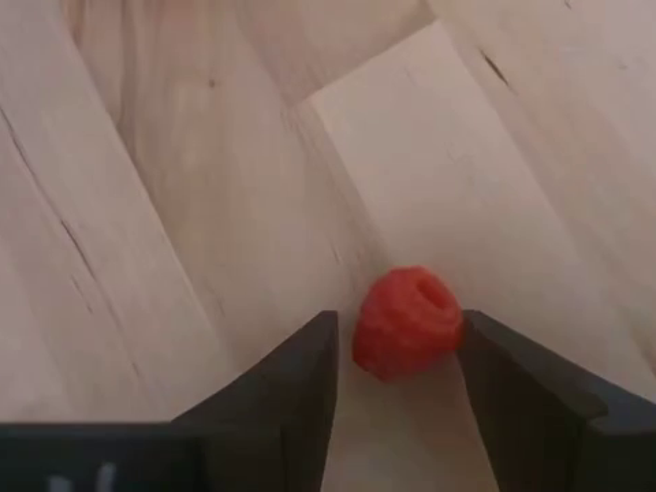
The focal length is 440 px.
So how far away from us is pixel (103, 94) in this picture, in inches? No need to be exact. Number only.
5
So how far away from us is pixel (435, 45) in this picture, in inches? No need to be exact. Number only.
4
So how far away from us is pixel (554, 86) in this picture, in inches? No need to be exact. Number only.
4
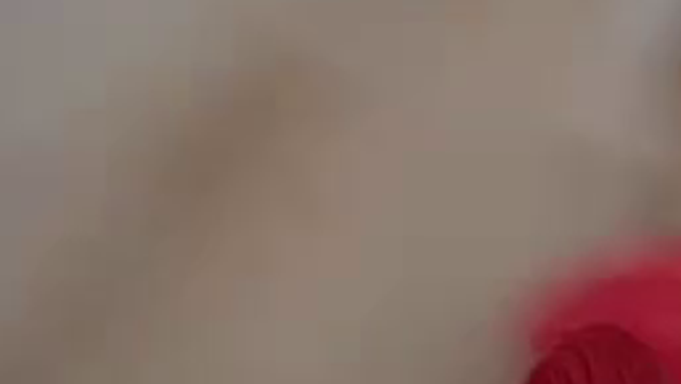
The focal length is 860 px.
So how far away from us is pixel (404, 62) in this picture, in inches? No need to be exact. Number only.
12
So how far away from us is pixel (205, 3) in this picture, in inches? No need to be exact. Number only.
12
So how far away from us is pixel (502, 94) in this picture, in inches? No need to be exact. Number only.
11
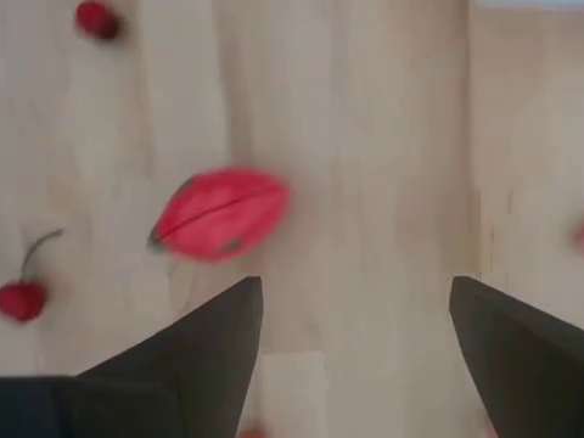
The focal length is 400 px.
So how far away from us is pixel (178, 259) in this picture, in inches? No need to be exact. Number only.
10
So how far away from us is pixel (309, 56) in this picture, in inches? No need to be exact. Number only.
9
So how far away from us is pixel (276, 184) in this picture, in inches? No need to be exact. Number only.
8
